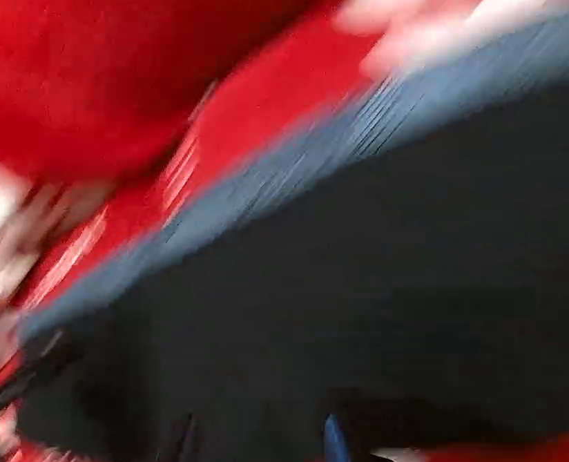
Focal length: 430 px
Operator: If I drew a straight line from the pants at column 478, row 295 to the spot at pixel column 114, row 353, how long would it be? [cm]
Robot: 28.5
Operator: Quick one: the spot at pixel column 457, row 209 or the spot at pixel column 116, row 349, which is farther out from the camera?
Robot: spot at pixel column 116, row 349
Operator: Please report the distance between the lens and the spot at pixel column 398, row 77. [cm]
Robot: 19.4
Operator: What's the camera's distance to the pants at column 478, row 295? [cm]
Robot: 14.9
